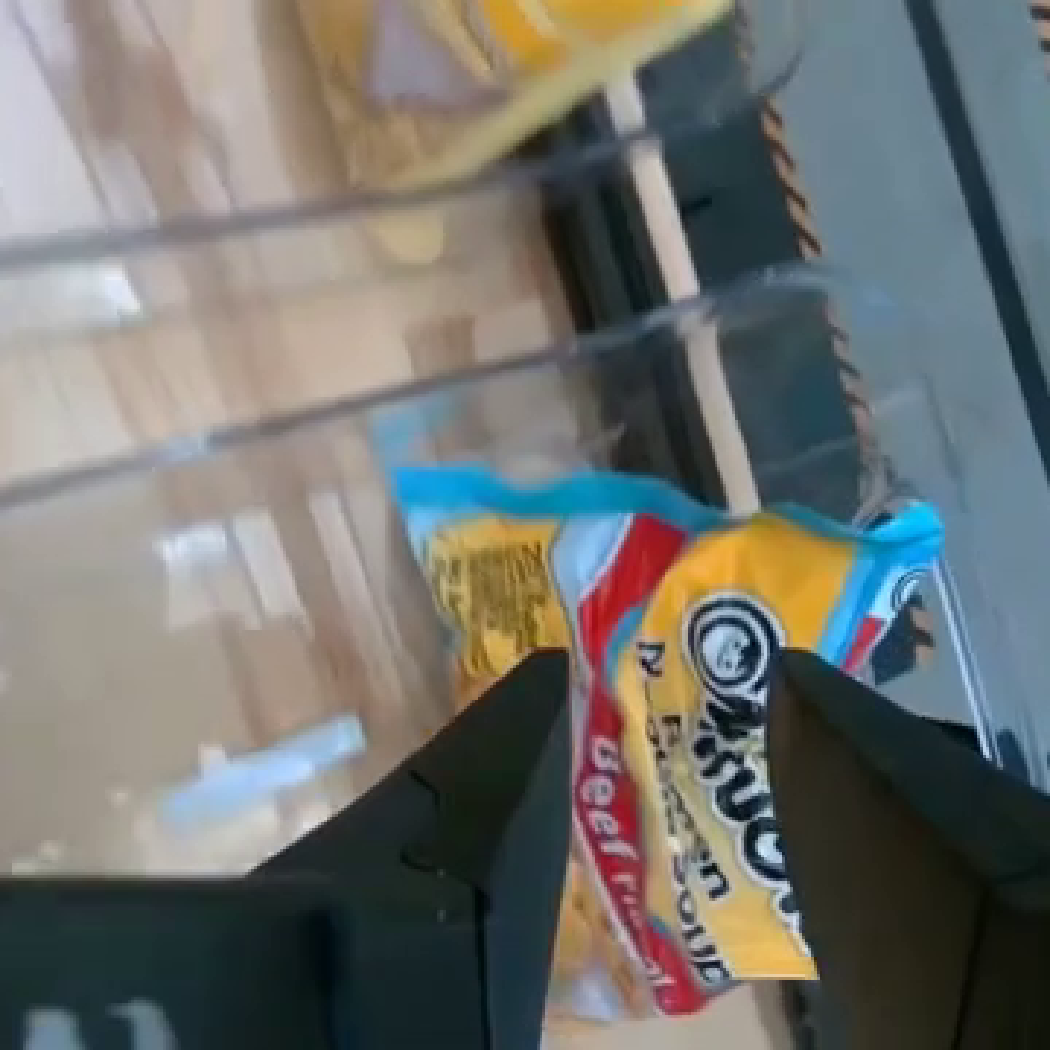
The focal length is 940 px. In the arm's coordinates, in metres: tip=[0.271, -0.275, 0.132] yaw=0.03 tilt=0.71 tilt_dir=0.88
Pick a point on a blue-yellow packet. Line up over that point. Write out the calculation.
Blue-yellow packet: pixel (500, 584)
Spot straight below the gripper: (348, 682)
Error right in the image ≈ 0.021 m
Error up in the image ≈ 0.020 m
Image right, in the arm's axes = (cos(yaw), sin(yaw)) = (cos(0.03), sin(0.03)) = (1.000, 0.030)
Image up, in the arm's axes = (-sin(yaw), cos(yaw)) = (-0.030, 1.000)
Move = error right × image right + error up × image up = 0.021 × (1.000, 0.030) + 0.020 × (-0.030, 1.000) = (0.020, 0.021) m
Target = tip + move = (0.271, -0.275) + (0.020, 0.021) = (0.291, -0.254) m
Length of the move = √(0.020² + 0.021²) = 0.029 m
Already lined up (within 0.02 m)? 0.029 ≥ 0.02, so no
